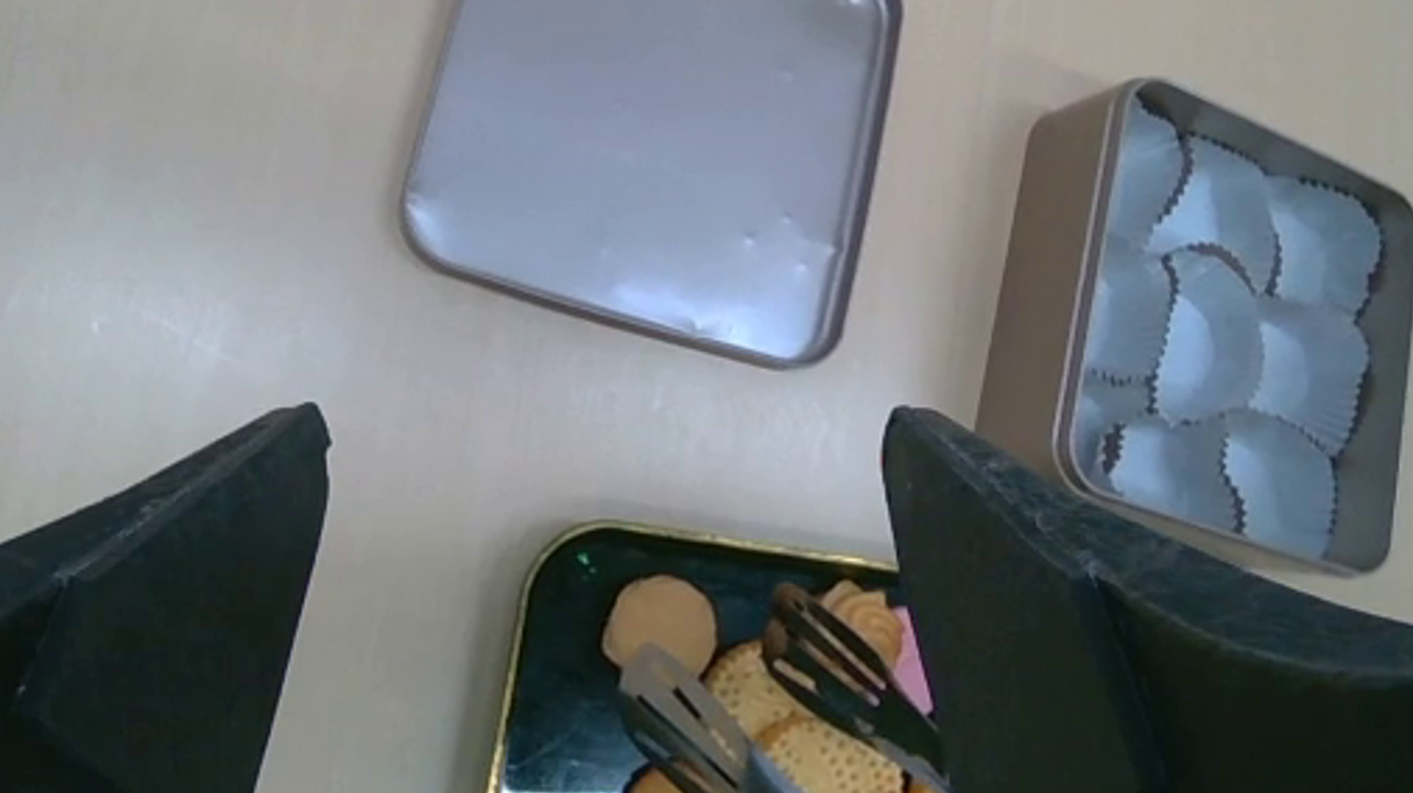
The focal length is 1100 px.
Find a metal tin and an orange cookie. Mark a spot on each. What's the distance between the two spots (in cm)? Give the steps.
Metal tin: at (649, 146), depth ≈ 44.4 cm
Orange cookie: at (660, 612), depth ≈ 40.4 cm
Difference in the image plane ≈ 17.8 cm
Depth difference = 44.4 - 40.4 = 4.0 cm
Total distance = sqrt(difference in the image plane^2 + depth difference^2) = sqrt(17.8^2 + 4.0^2) = 18.2 cm
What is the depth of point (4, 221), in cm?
36.2
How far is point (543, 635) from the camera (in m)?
0.403
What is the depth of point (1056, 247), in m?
0.464
